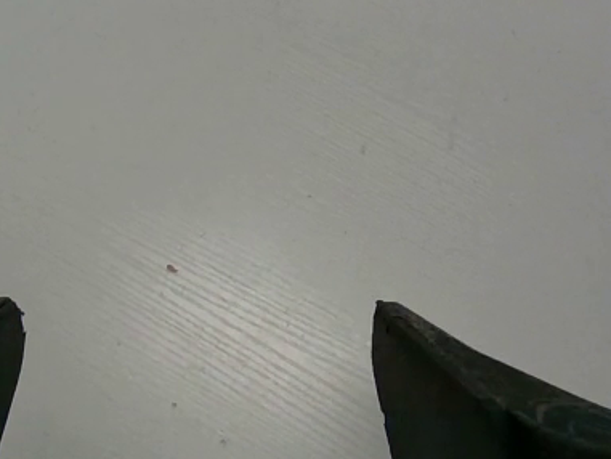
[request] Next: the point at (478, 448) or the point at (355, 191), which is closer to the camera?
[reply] point at (478, 448)
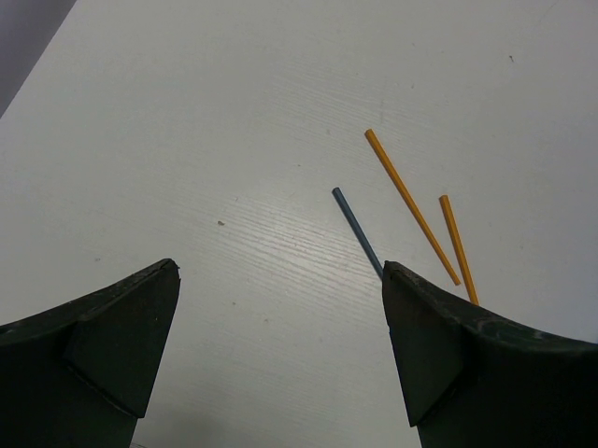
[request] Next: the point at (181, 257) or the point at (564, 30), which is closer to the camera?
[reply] point at (181, 257)
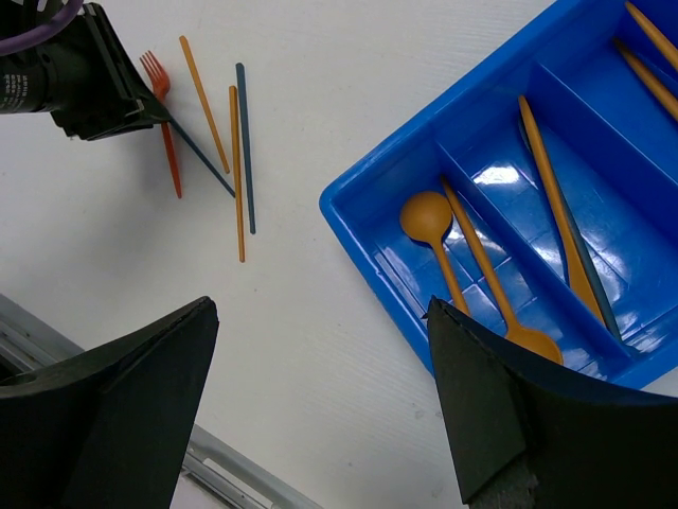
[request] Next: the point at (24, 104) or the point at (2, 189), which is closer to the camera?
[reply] point at (24, 104)
